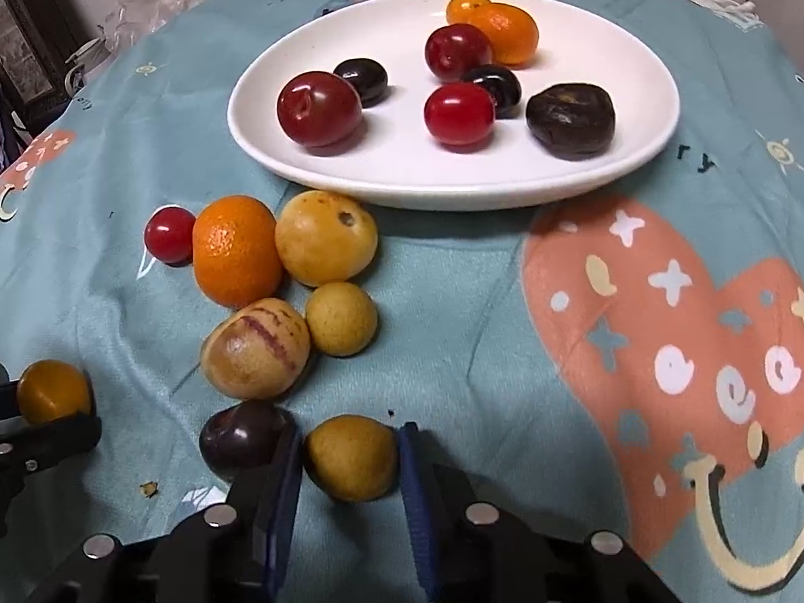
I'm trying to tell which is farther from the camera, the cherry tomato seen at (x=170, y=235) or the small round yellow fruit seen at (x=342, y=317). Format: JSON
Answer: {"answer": "cherry tomato"}
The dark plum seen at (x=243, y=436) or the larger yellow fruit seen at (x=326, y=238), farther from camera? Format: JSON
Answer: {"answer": "larger yellow fruit"}
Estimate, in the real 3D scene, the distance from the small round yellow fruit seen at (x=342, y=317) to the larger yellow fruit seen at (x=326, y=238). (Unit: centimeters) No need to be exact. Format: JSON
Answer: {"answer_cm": 3}
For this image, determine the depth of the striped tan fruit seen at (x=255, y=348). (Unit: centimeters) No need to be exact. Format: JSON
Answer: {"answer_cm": 13}
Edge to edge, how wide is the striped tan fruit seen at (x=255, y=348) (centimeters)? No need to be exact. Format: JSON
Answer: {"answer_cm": 4}
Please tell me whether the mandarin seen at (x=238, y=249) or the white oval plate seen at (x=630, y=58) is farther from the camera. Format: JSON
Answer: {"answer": "white oval plate"}
